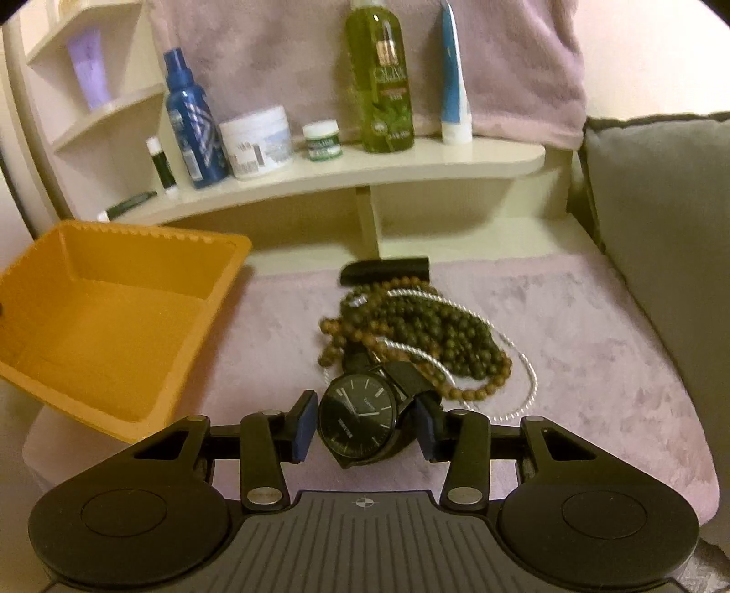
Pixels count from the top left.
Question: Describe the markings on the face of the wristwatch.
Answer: Light hands and hour marks on black

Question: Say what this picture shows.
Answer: A black gripper is positioned around a dark wristwatch on a pinkish surface, with beaded strands behind it and toiletries on a shelf.

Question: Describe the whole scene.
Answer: A black two-fingered gripper reaches toward a black wristwatch lying on a pale pink surface, with a pile of brown, dark green and white beads just behind it. A yellow-orange tray sits tilted on the left and a grey cushion-like object is on the right. At the back, a cream shelf holds bottles, jars and a tube.

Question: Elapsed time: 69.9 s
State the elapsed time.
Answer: The elapsed time is 69.9 s.

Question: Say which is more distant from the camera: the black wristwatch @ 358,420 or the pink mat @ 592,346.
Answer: The pink mat

